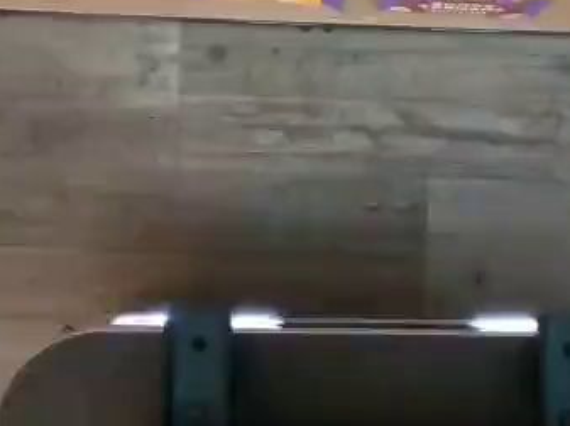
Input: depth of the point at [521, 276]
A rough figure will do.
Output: 39 inches
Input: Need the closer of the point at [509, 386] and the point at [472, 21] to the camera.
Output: The point at [509, 386]
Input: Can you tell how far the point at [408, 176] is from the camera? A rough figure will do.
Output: 39 inches
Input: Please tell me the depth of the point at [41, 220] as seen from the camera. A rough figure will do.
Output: 40 inches
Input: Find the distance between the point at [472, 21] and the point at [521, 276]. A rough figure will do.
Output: 10 inches
